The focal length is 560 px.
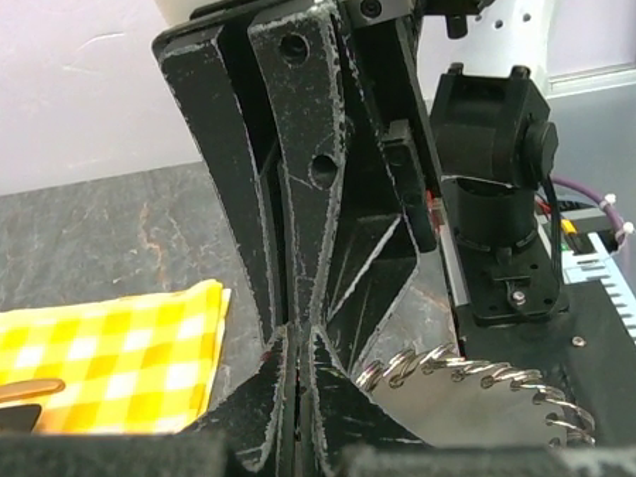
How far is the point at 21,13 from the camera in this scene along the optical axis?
0.673 meters

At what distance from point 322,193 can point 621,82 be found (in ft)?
2.114

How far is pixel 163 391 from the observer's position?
417mm

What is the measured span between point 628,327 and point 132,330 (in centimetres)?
39.4

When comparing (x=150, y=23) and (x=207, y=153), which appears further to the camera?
(x=150, y=23)

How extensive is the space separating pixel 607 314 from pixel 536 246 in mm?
80

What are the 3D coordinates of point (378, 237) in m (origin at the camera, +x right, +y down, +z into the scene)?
(0.020, 0.000, 0.185)

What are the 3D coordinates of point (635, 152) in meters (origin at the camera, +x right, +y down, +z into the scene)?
(0.312, -0.084, 0.552)

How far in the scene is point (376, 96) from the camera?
177mm

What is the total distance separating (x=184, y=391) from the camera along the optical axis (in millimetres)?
413

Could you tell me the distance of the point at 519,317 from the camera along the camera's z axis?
40.6 cm

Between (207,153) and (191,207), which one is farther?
(191,207)

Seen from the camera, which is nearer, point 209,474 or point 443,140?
point 209,474

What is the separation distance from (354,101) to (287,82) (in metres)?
0.022

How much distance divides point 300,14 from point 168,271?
0.443m

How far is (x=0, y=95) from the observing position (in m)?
0.734

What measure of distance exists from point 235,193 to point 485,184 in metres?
0.298

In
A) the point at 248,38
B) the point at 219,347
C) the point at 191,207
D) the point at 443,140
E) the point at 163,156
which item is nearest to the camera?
the point at 248,38

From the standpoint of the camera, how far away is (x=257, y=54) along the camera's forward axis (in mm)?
149

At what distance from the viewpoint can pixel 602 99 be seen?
64.5 cm

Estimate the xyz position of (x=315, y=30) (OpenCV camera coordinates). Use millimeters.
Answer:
(-1, -52, 142)

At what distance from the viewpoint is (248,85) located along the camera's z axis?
6.24 inches

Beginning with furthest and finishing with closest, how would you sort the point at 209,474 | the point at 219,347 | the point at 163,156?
the point at 163,156 → the point at 219,347 → the point at 209,474
